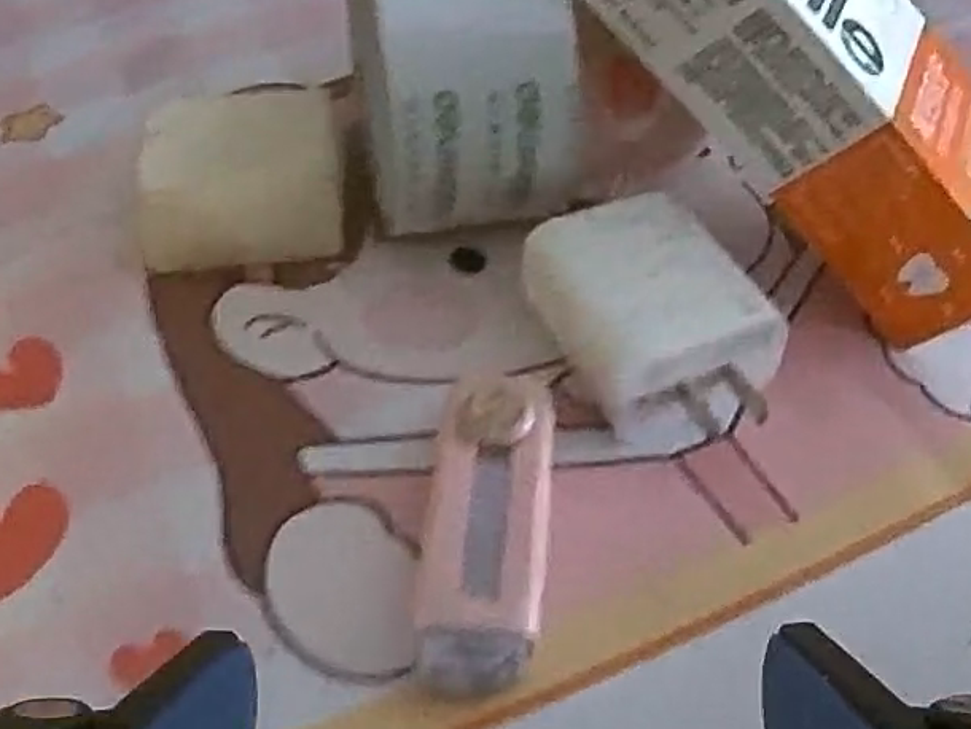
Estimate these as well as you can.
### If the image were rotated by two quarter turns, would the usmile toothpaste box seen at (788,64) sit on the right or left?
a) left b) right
a

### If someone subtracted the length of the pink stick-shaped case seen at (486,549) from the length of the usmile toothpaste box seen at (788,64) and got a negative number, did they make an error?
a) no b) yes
b

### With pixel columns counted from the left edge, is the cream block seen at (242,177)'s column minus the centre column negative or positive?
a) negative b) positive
a

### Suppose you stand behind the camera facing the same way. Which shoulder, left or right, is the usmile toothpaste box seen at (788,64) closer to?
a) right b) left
a

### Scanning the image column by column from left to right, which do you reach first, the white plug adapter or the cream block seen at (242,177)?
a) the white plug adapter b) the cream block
b

